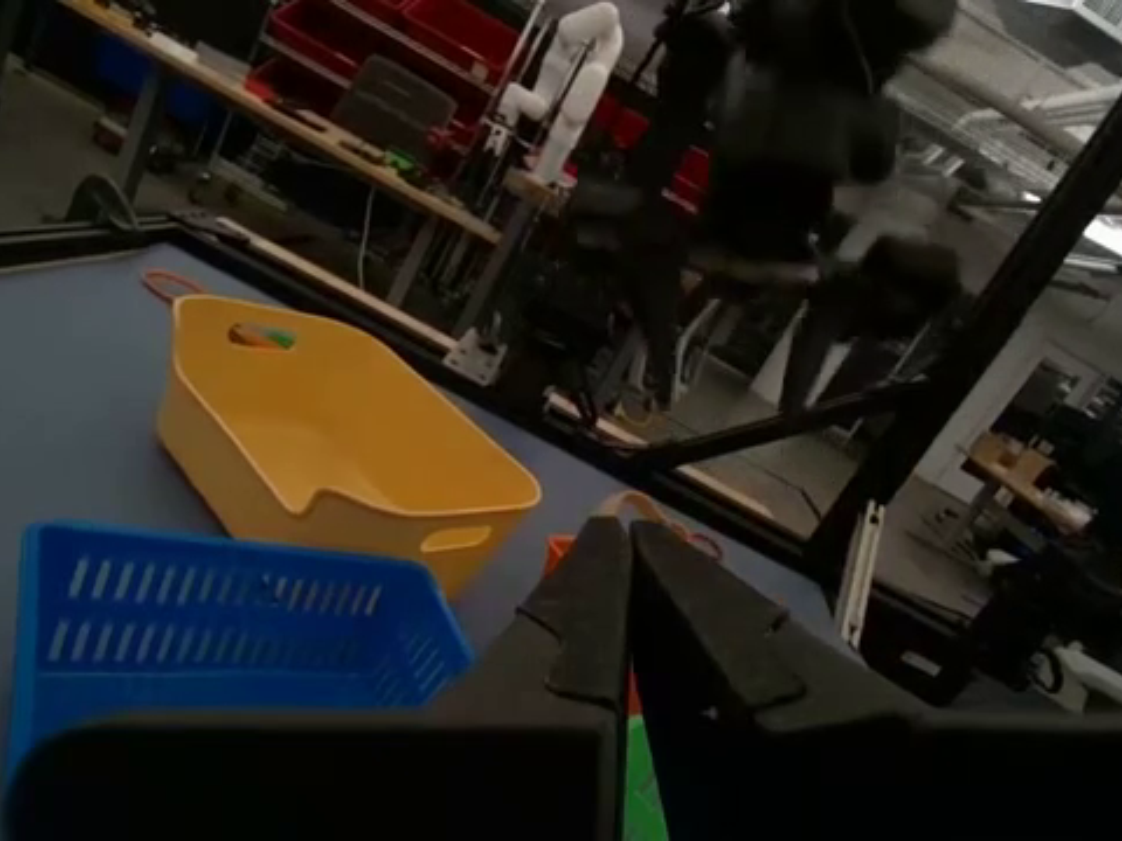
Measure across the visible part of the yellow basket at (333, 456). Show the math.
True size: about 20.4 cm
Edge pixels: (166, 395), (537, 498)
Apparent size = sqrt((537 - 166)^2 + (498 - 395)^2) = 385 px
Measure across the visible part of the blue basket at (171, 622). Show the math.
True size: about 16.0 cm
Edge pixels: (18, 651), (432, 580)
Apparent size = sqrt((432 - 18)^2 + (651 - 580)^2) = 420 px
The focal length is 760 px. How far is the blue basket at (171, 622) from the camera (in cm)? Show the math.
Distance = focal length * true size / apparent size = 760 * 16.0 / 420 = 29.0 cm
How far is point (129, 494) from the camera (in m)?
0.38
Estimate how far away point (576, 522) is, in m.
0.62
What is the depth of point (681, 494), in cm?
78.3
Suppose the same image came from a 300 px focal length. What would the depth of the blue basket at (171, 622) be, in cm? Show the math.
Distance = focal length * true size / apparent size = 300 * 16.0 / 420 = 11.4 cm
